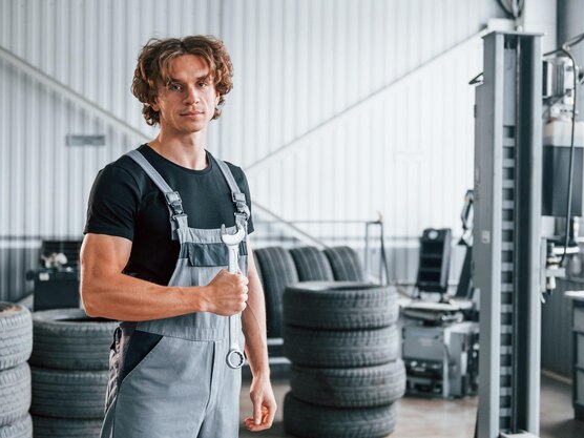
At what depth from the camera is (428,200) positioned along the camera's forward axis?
6.93 meters

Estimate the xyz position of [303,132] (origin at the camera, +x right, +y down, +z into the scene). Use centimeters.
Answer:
(10, -76, 670)

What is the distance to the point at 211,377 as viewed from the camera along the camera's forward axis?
5.51 feet

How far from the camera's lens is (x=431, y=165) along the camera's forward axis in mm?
6936

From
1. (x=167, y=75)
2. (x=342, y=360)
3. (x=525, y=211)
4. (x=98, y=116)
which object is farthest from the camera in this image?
(x=98, y=116)

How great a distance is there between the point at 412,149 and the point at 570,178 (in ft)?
11.5

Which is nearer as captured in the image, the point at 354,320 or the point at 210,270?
the point at 210,270

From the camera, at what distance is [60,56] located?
632cm

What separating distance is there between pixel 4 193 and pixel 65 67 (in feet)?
3.79

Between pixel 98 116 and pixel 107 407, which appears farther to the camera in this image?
pixel 98 116

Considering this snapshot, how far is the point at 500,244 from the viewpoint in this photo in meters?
3.33

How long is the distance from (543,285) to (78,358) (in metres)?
2.19

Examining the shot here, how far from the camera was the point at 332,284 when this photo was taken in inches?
190

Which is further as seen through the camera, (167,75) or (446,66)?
(446,66)

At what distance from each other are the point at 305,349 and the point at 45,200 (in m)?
3.07

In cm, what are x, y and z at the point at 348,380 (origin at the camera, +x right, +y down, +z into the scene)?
(30, 88, 412)

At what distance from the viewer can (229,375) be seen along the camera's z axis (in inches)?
68.1

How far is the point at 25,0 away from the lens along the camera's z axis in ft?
20.6

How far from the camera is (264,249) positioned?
6.09 m

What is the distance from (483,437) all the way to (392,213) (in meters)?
3.61

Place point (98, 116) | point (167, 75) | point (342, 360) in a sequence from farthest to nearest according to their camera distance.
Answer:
point (98, 116) > point (342, 360) > point (167, 75)

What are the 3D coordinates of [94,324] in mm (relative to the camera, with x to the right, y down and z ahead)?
(-956, 507, 3669)

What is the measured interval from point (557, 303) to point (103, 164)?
394 centimetres
